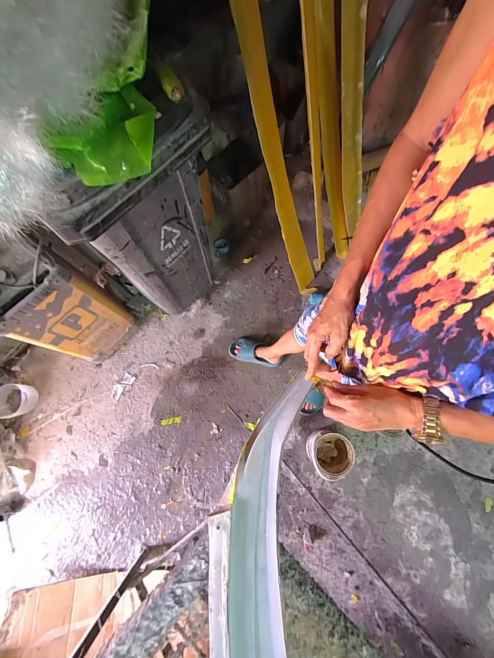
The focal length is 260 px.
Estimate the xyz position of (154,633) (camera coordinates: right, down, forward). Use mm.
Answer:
(-145, 481, 399)

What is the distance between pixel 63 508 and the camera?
118.7 cm

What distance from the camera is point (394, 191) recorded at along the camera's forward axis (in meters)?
0.355

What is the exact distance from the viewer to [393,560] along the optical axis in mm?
1054

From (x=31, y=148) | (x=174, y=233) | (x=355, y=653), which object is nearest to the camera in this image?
(x=355, y=653)

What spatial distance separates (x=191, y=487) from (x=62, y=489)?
0.592 m

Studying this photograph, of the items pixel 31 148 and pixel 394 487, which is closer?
pixel 31 148

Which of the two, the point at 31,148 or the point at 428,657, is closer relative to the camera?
the point at 31,148

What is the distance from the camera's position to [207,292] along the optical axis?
4.716 feet

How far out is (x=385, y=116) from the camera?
1424mm

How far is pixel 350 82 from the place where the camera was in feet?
2.913

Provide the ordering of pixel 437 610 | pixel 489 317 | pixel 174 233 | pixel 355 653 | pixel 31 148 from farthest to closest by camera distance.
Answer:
pixel 437 610
pixel 174 233
pixel 31 148
pixel 355 653
pixel 489 317

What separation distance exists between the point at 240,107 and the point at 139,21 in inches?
41.35

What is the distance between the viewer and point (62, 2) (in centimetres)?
46.7

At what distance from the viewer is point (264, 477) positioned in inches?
17.69

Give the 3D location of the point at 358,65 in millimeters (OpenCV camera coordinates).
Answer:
(359, -842, 860)

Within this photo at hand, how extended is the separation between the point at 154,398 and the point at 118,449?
0.912ft

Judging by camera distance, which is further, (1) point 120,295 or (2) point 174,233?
(1) point 120,295

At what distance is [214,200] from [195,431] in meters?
1.225

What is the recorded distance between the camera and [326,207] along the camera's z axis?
4.875 feet

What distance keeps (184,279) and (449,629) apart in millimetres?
1822

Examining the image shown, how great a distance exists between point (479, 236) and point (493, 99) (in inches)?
3.47

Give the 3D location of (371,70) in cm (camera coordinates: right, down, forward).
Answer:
(43.8, -90.1, 93.8)
